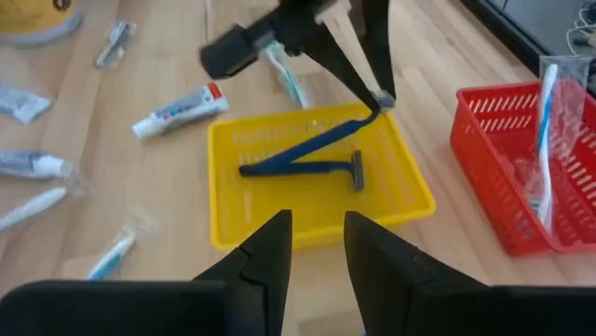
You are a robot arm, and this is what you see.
Distance from the end of the fingers to the slim blue razor near column 312, row 145, please. No need to be exact. Tell me briefly. I'd put it at 150 mm.
